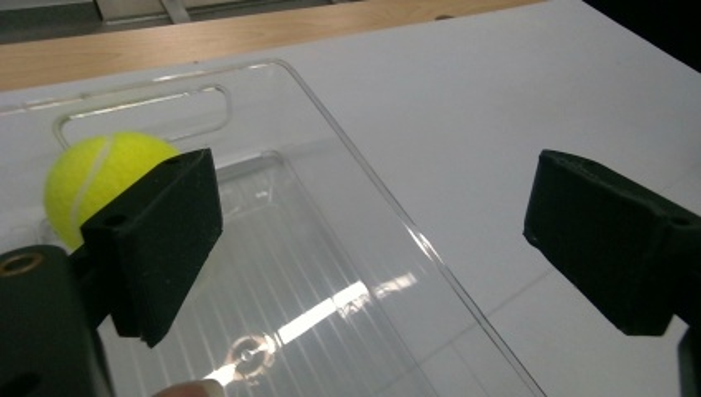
(1) From the spot at (255, 278), how far is the spot at (470, 73)? Give it in centimetres. Format: JSON
Solution: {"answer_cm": 31.0}
(2) Depth check: is the spot at (549, 103) in front of the spot at (622, 191) from the camera's point of view? Format: JSON
Solution: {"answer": false}
(3) Is the spot at (582, 328) or the spot at (453, 76) the nearer one? Format: JSON
Solution: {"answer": "spot at (582, 328)"}
(4) what is the distance from camera to the spot at (470, 73) minus the distance to the spot at (392, 283)
Give it in centimetres. Format: JSON
Solution: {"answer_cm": 17.1}
